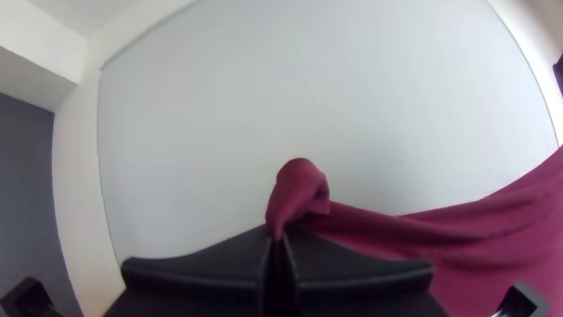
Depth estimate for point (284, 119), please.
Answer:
Roughly 55.6 cm.
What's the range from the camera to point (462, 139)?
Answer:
Its depth is about 48.3 cm.
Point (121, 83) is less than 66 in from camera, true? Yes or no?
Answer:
Yes.
